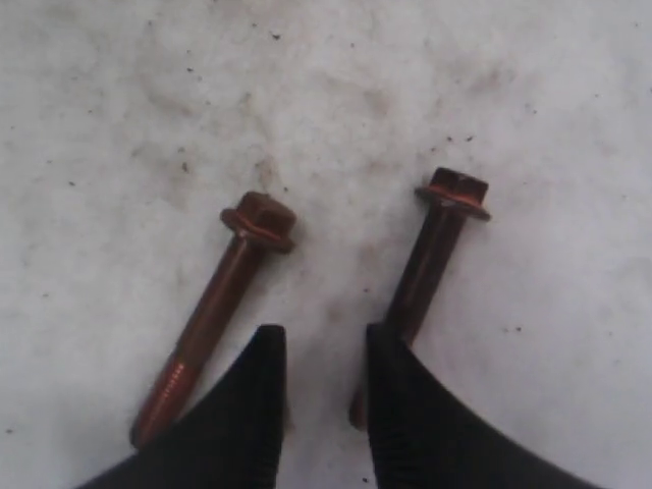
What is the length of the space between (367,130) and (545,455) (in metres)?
0.11

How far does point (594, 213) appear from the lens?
14.1 cm

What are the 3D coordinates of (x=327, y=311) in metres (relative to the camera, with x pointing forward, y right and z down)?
(0.139, 0.000, 0.025)

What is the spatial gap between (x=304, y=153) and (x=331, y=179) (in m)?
0.01

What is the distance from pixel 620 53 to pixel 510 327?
0.08 m

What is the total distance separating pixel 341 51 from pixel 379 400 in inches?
3.45

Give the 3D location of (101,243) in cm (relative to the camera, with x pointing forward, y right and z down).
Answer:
(13.3, -6.0, 0.6)

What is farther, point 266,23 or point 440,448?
point 266,23

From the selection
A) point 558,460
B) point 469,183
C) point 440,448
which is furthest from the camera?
point 558,460

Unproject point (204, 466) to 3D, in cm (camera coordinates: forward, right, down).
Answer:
(6.4, -1.6, 3.1)

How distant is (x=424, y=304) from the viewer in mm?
134

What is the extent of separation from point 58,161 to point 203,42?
49 millimetres

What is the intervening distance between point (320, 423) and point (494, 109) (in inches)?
3.93

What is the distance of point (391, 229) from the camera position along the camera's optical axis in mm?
138

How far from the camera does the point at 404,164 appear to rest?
137mm

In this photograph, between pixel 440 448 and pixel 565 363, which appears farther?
pixel 565 363

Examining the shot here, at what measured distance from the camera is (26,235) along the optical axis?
0.432 feet

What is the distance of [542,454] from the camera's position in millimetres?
147

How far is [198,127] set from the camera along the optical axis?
0.13 m

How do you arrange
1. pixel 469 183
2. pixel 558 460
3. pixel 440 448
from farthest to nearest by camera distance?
pixel 558 460 → pixel 469 183 → pixel 440 448

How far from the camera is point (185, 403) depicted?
0.442 feet

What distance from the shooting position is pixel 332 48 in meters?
0.13

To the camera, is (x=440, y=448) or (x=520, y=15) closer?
(x=440, y=448)
